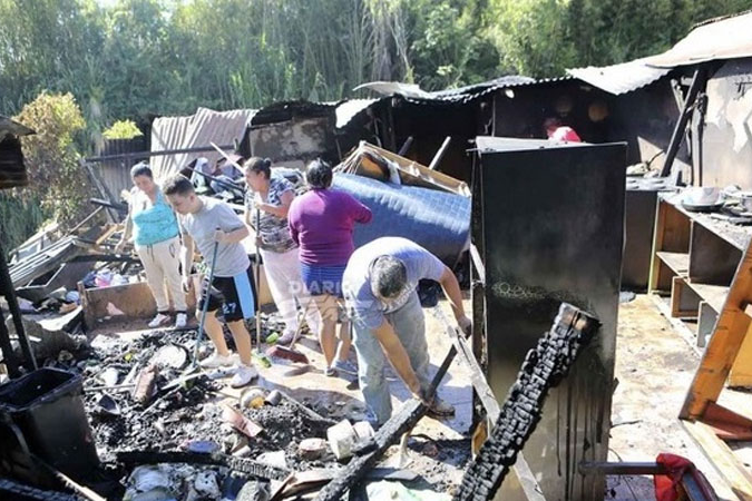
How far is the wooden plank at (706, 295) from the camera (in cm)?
462.7
